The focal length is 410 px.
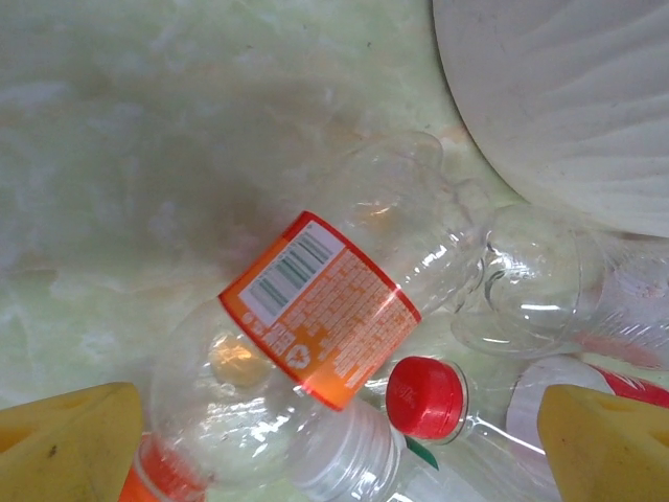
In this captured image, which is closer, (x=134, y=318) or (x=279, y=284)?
(x=279, y=284)

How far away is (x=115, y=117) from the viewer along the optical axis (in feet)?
0.490

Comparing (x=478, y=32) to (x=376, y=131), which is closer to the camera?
(x=478, y=32)

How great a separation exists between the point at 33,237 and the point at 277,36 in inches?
4.68

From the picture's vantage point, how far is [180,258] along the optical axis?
16.1 cm

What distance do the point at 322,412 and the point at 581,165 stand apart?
0.127 meters

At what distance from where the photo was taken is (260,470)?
13.3 centimetres

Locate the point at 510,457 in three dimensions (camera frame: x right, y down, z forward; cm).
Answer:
(9.4, 11.1, 21.8)

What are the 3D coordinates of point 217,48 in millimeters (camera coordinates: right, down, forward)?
(-45, -78, 157)

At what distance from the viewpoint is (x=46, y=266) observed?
0.483ft

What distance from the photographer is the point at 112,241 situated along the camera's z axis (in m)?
0.153

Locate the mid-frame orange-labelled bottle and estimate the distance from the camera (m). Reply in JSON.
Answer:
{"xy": [319, 309], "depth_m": 0.119}

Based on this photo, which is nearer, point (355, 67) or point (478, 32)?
point (478, 32)

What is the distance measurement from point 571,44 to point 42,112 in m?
0.174

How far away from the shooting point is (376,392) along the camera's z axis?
7.53 inches

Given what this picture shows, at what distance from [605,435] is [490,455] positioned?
16.3cm

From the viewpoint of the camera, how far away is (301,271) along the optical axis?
0.122 m

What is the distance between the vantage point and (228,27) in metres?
0.158
